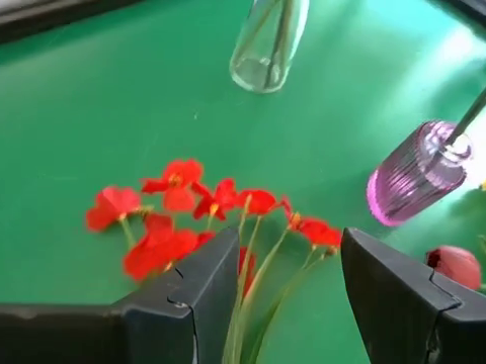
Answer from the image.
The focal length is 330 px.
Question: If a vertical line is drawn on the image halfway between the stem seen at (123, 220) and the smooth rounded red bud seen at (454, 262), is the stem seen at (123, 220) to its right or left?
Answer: Left.

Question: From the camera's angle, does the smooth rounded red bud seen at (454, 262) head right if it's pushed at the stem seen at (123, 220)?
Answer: No.

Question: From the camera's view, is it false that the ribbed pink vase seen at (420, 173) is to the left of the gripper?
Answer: Yes.

